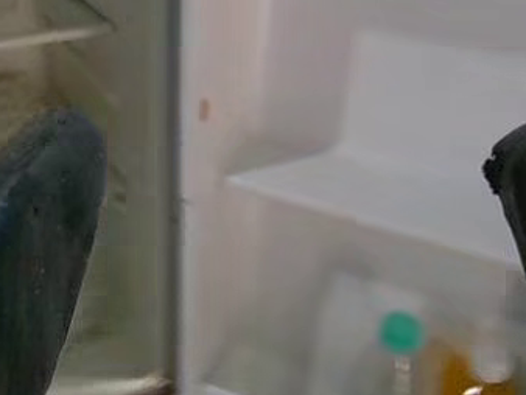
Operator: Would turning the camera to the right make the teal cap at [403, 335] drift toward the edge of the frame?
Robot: No.
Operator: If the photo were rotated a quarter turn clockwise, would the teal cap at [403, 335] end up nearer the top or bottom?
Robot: Bottom.
